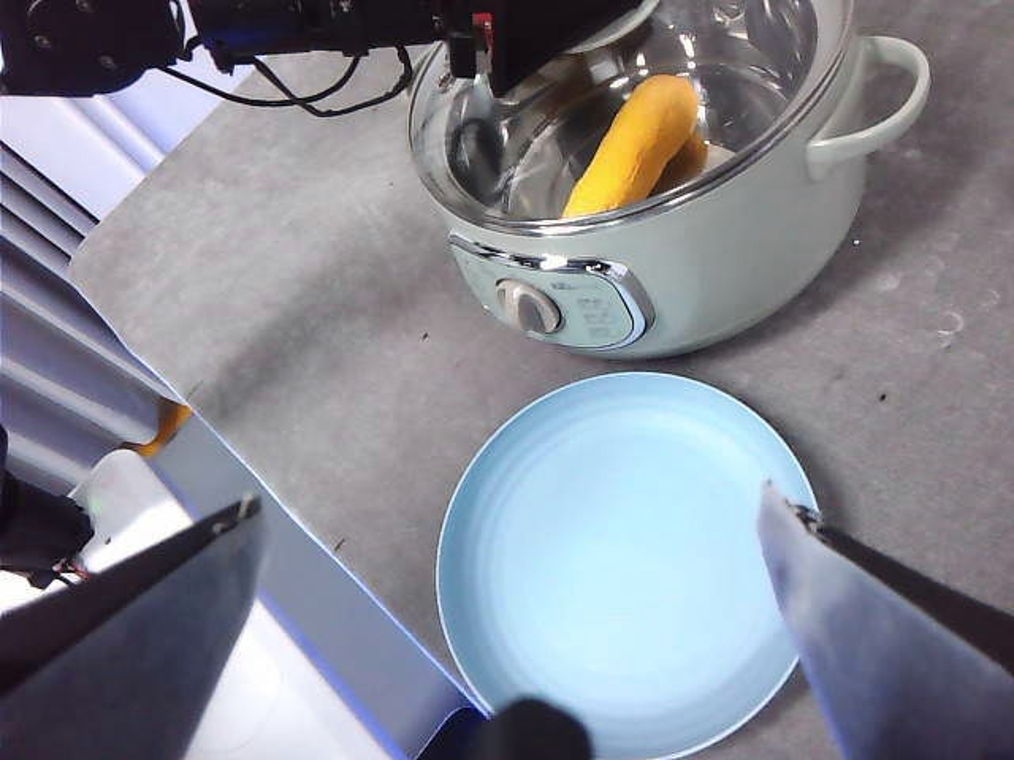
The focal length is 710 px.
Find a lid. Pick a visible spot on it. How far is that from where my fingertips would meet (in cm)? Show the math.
Where the fingertips would meet: at (519, 515), depth ≈ 13.4 cm
Lid: at (501, 162), depth ≈ 47.7 cm
Ahead = object depth − fingertip depth = 47.7 − 13.4 = 34.3 cm
Right of the fingertips ≈ -1.2 cm
Down from the fingertips ≈ -17.0 cm
Straight-line distance = √(ahead² + right² + down²) = √(34.3² + (-1.2)² + (-17.0)²) = 38.3 cm
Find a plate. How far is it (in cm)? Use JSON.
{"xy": [604, 586], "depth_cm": 37.5}
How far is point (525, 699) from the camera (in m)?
0.337
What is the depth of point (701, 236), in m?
0.335
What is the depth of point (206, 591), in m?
0.106
